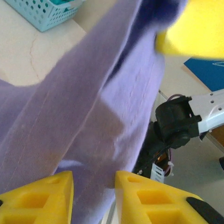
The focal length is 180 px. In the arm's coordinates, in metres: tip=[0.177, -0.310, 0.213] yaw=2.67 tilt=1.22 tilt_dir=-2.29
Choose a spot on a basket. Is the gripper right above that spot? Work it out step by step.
Basket: at (42, 14)
Where the gripper would land: (93, 180)
Gap right in the image ~ -0.053 m
Gap up in the image ~ 0.420 m
Image right, in the arm's axes = (cos(yaw), sin(yaw)) = (cos(2.67), sin(2.67)) = (-0.891, 0.454)
Image up, in the arm's axes = (-sin(yaw), cos(yaw)) = (-0.454, -0.891)
Move = gap right * image right + gap up * image up = -0.053 * (-0.891, 0.454) + 0.420 * (-0.454, -0.891) = (-0.143, -0.398) m
Goal = tip + move = (0.177, -0.310) + (-0.143, -0.398) = (0.034, -0.708) m
Length of the move = sqrt((-0.143)**2 + (-0.398)**2) = 0.423 m
Lined up (within 0.02 m)? 0.423 >= 0.02, so no
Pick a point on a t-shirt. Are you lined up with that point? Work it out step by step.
T-shirt: at (82, 103)
Where the gripper would land: (93, 180)
Gap right in the image ~ -0.025 m
Gap up in the image ~ 0.020 m
Image right, in the arm's axes = (cos(yaw), sin(yaw)) = (cos(2.67), sin(2.67)) = (-0.891, 0.454)
Image up, in the arm's axes = (-sin(yaw), cos(yaw)) = (-0.454, -0.891)
Move = gap right * image right + gap up * image up = -0.025 * (-0.891, 0.454) + 0.020 * (-0.454, -0.891) = (0.013, -0.029) m
Goal = tip + move = (0.177, -0.310) + (0.013, -0.029) = (0.190, -0.339) m
Length of the move = sqrt(0.013**2 + (-0.029)**2) = 0.032 m
Lined up (within 0.02 m)? 0.032 >= 0.02, so no
